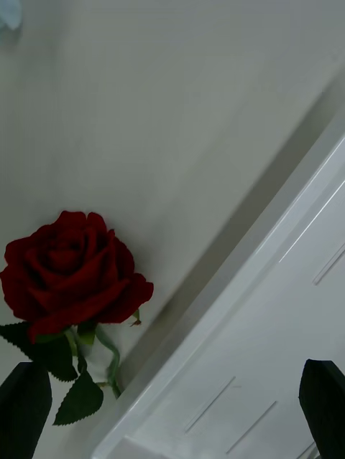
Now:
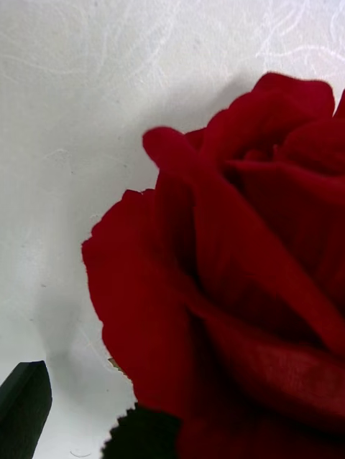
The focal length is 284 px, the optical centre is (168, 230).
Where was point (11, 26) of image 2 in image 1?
out of view
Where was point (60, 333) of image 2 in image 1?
[10, 311]
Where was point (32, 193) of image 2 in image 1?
out of view
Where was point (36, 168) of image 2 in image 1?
out of view
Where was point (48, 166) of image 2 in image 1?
out of view
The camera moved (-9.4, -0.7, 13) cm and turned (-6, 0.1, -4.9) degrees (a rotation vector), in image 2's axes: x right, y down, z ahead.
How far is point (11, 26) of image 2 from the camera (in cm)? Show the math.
In image 1: out of view, so can't triangulate
Depth: about 7.1 cm
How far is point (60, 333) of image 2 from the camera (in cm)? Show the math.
In image 1: (10, 311)
Lens distortion: small
With the camera's turn undone = (10, 311) rotated by (6, -0.1, 4.9) degrees = (8, 266)
Disparity in y = 266 - 333 = -67 px
Pixels from centre = 266 - 230 = 36 px
Depth = (focal length * move down - pixels from centre * move ahead) / disparity = (284 * (-0.7) - 36 * 13) / (-67) = (-198.8 - 468) / (-67) = -666.8 / (-67) = 10.0 cm
